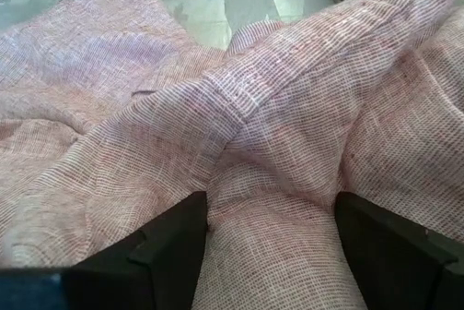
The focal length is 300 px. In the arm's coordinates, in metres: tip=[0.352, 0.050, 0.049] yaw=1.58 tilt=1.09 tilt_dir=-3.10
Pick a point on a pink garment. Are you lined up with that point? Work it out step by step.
Pink garment: pixel (274, 250)
Where the gripper would land if lowered straight down: (275, 208)
Error right in the image ≈ -0.001 m
Error up in the image ≈ -0.019 m
Image right, in the arm's axes = (cos(yaw), sin(yaw)) = (cos(1.58), sin(1.58)) = (-0.009, 1.000)
Image up, in the arm's axes = (-sin(yaw), cos(yaw)) = (-1.000, -0.009)
Move = error right * image right + error up * image up = -0.001 * (-0.009, 1.000) + (-0.019) * (-1.000, -0.009) = (0.019, -0.001) m
New position = tip + move = (0.352, 0.050) + (0.019, -0.001) = (0.371, 0.049) m
Distance to move = sqrt(0.019^2 + (-0.001)^2) = 0.019 m
Lined up (within 0.02 m)? 0.019 < 0.02, so yes
